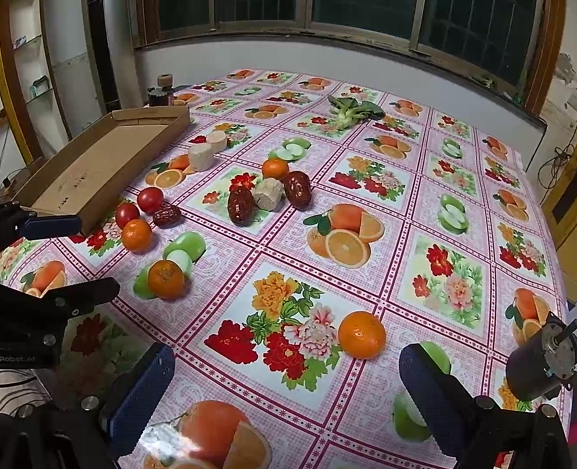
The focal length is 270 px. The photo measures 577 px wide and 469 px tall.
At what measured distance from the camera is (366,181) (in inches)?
13.70

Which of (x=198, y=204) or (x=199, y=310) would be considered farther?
(x=198, y=204)

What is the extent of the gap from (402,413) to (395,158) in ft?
1.20

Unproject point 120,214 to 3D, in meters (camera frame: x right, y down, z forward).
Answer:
(-0.181, -0.026, 0.253)

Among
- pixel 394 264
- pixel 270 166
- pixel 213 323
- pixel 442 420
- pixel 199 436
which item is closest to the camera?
pixel 442 420

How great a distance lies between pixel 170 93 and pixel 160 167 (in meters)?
0.25

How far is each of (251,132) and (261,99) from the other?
198 millimetres

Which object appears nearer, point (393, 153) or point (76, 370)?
point (76, 370)

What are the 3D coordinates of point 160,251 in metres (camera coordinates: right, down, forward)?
(-0.128, 0.014, 0.251)

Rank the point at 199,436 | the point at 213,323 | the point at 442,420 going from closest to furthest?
the point at 442,420 < the point at 199,436 < the point at 213,323

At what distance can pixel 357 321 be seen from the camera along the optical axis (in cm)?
18.0

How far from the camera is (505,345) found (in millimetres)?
189

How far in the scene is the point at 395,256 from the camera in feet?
0.85

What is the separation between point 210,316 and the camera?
0.672 ft

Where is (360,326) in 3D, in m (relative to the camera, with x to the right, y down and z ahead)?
(0.051, 0.063, 0.176)

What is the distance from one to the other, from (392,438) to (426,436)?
1.10 inches

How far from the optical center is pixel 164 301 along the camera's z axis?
211 millimetres

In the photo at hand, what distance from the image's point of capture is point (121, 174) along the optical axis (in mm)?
302

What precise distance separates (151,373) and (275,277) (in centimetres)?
15.8

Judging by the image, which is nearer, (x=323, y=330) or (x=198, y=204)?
(x=323, y=330)

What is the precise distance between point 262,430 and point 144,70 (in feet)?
8.26

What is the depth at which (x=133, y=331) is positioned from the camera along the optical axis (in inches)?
7.23

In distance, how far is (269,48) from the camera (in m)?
1.32
